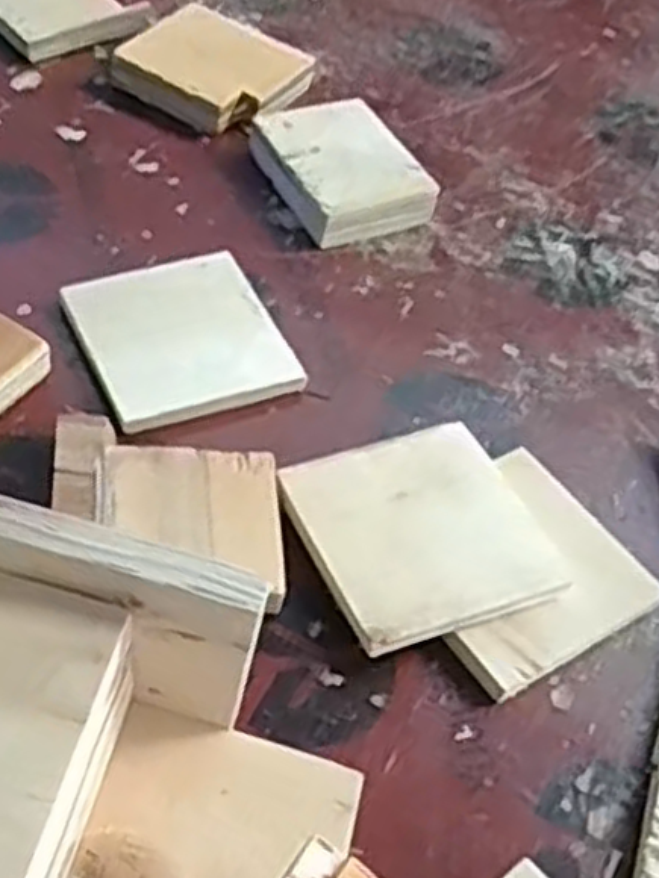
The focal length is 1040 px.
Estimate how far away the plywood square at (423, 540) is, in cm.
41.9
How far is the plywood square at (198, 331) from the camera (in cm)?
49.0
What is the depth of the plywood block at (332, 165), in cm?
56.1
